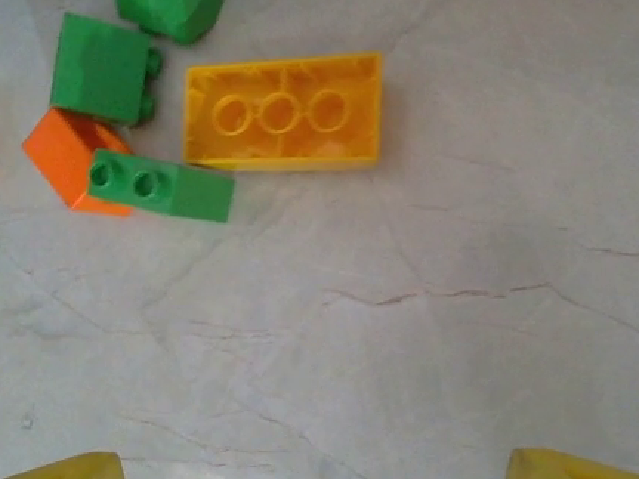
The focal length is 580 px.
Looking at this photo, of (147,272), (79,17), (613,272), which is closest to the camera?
(613,272)

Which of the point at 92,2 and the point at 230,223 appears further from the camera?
the point at 92,2

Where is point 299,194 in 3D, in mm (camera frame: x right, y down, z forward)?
(-7, -15, 200)

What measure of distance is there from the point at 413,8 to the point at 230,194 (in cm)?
8.6

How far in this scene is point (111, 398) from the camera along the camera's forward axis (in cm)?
22.0

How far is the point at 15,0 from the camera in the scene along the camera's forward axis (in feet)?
0.788

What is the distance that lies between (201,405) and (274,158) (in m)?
0.095

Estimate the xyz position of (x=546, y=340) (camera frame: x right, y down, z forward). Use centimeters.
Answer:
(6.8, 3.0, 17.5)

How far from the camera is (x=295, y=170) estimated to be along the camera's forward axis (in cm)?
19.6

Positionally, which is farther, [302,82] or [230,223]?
[230,223]

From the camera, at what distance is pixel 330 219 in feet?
0.643

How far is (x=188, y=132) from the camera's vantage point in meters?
0.188

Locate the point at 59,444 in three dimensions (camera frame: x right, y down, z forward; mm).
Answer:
(-104, 82, 226)

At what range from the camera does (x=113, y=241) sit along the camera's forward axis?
22.2 centimetres

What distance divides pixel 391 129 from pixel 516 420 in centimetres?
9.9

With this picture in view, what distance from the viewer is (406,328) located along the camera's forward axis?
0.187 metres

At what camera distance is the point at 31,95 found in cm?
23.6

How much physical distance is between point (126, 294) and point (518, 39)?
0.162 meters

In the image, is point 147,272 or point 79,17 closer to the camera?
point 79,17

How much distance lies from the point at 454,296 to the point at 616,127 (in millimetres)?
68

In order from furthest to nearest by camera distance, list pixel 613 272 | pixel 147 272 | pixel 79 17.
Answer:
pixel 147 272, pixel 79 17, pixel 613 272

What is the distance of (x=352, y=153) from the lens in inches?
6.82
